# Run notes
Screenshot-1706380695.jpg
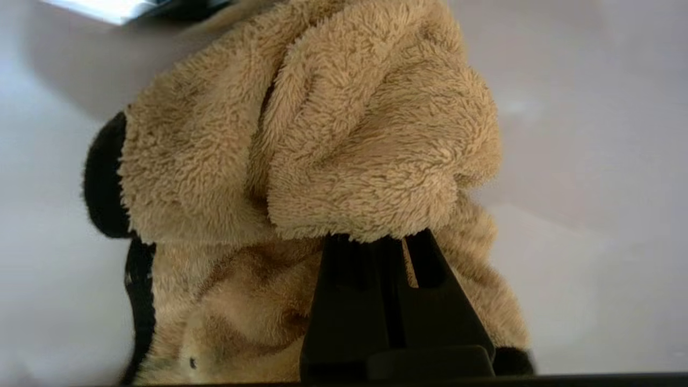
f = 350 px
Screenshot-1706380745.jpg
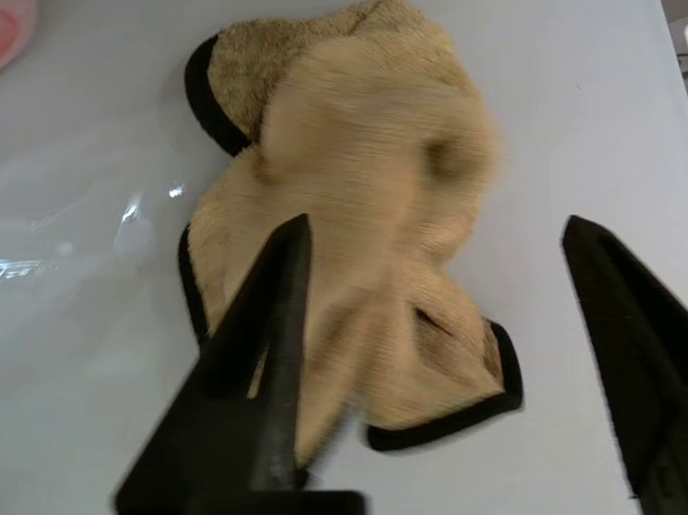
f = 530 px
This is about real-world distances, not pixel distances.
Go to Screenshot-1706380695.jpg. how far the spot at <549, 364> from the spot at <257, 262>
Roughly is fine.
approx. 184 millimeters
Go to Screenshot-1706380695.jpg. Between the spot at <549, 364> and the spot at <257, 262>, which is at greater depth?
the spot at <549, 364>
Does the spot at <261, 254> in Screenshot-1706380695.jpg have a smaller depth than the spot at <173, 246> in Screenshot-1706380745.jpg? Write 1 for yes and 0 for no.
1
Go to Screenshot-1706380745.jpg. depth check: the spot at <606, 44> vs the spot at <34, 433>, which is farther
the spot at <606, 44>
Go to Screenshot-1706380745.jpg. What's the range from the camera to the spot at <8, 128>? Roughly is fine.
approx. 200 millimeters
